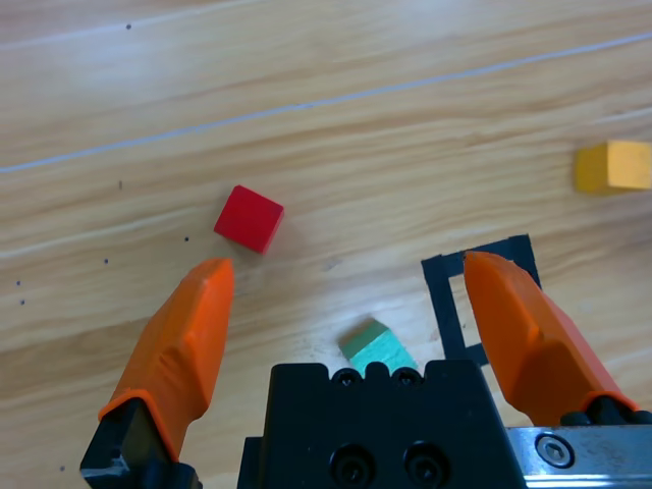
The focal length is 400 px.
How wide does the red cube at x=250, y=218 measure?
Side to side, the width of the red cube at x=250, y=218 is about 4.2 centimetres.
